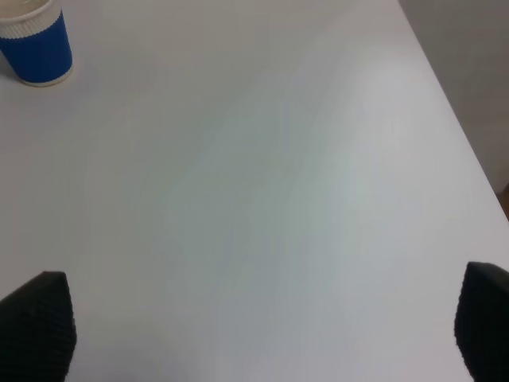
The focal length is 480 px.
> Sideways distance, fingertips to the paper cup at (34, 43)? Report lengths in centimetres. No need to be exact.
21 centimetres left
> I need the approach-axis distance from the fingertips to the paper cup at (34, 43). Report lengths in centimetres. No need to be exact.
38 centimetres
